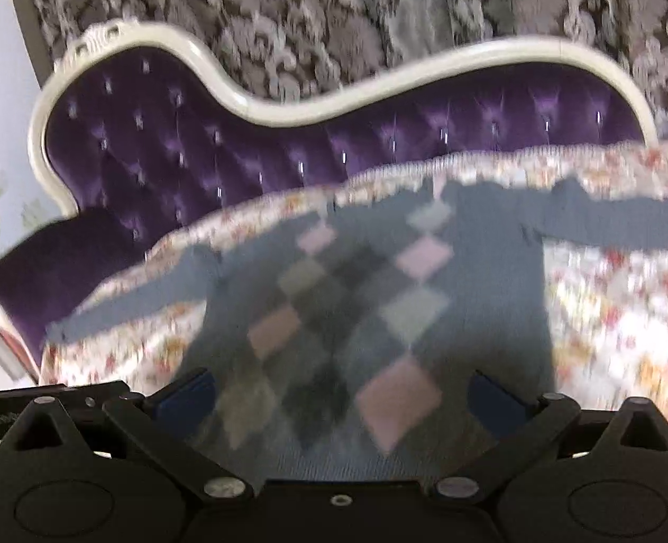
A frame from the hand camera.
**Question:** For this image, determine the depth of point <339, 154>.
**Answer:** It's roughly 70.5cm from the lens.

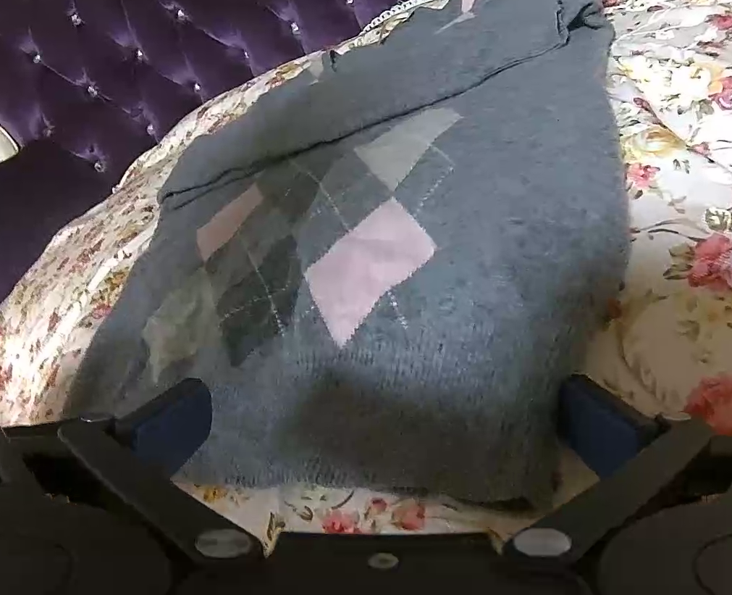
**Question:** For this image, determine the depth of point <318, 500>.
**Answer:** It's roughly 16.2cm from the lens.

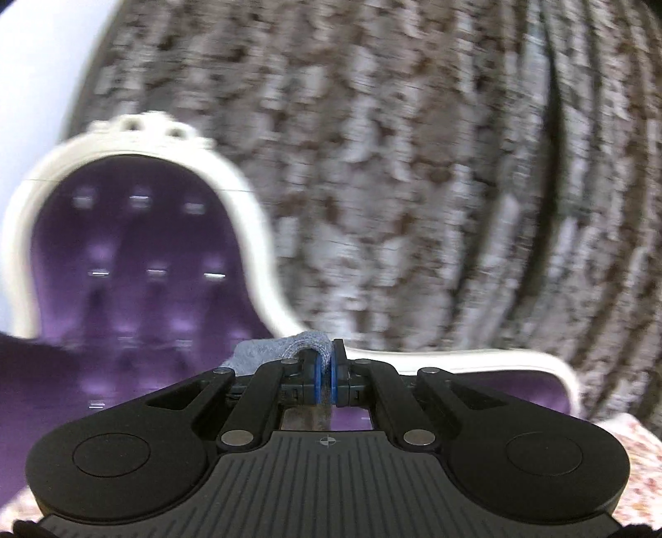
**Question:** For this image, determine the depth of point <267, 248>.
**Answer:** It's roughly 52.5cm from the lens.

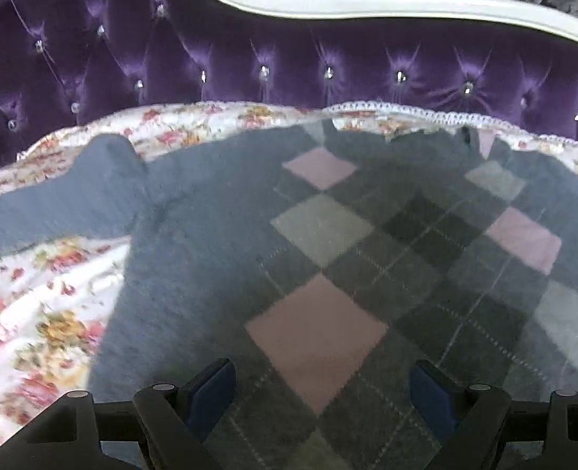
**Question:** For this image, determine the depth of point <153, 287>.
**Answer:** It's roughly 20.2cm from the lens.

